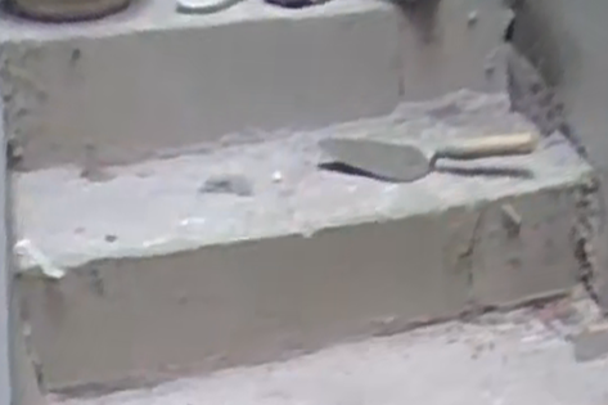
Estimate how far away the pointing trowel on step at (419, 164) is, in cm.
148.8
